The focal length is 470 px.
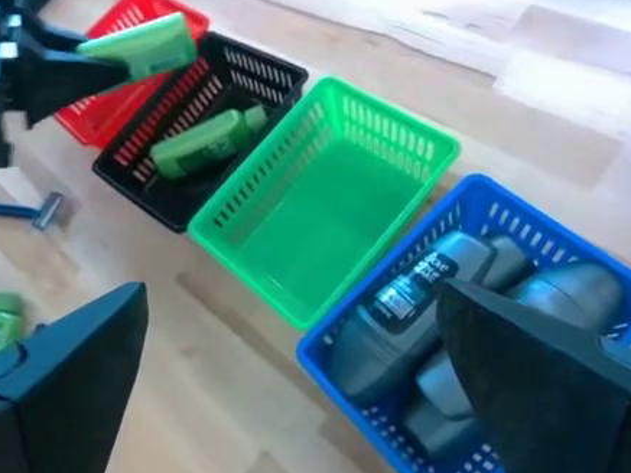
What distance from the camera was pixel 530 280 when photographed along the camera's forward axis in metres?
0.26

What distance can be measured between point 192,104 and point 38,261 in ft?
0.65

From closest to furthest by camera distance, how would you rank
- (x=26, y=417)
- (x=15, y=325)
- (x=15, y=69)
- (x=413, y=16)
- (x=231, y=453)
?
(x=26, y=417)
(x=15, y=69)
(x=231, y=453)
(x=15, y=325)
(x=413, y=16)

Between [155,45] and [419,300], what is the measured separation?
0.22 metres

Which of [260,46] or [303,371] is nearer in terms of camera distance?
[303,371]

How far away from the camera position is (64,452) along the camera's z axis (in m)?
0.07

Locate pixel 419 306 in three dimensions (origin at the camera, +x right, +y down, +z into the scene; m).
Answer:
(0.052, 0.036, 0.247)

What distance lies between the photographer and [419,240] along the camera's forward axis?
285 mm

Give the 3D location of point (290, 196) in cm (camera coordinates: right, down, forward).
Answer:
(-2.0, -3.1, 36.5)

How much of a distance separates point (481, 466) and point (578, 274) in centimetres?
10.8

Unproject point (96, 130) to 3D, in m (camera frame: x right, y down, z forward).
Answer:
(-0.184, -0.089, 0.373)

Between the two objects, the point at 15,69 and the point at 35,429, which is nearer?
the point at 35,429

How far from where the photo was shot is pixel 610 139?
340 millimetres

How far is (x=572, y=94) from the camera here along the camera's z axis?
0.36 m

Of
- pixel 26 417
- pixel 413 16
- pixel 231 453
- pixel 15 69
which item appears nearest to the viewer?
pixel 26 417

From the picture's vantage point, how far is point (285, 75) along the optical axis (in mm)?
365

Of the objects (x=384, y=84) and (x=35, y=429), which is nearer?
(x=35, y=429)

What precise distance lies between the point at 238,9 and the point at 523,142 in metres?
0.30

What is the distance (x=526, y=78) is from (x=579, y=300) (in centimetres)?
19.9

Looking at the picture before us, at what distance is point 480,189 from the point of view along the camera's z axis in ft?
0.94

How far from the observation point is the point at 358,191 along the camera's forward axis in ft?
1.17

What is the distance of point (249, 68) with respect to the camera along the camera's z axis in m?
0.39

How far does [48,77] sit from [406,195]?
247 millimetres
